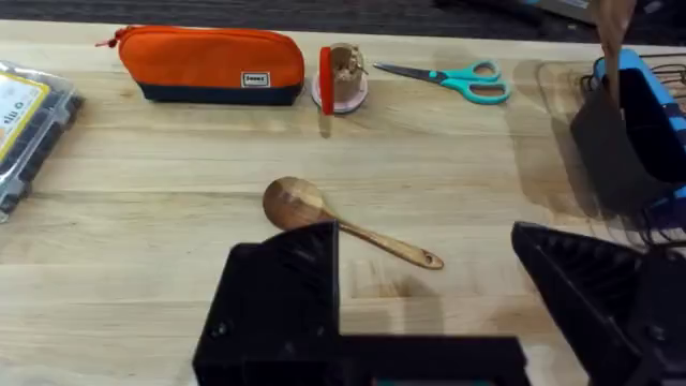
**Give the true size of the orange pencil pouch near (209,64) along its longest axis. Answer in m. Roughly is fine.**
0.23 metres

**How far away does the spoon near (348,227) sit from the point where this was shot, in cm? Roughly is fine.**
50 centimetres

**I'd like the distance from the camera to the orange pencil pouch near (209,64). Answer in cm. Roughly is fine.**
50 centimetres

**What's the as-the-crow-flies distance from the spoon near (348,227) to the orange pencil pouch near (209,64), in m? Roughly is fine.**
0.27 metres

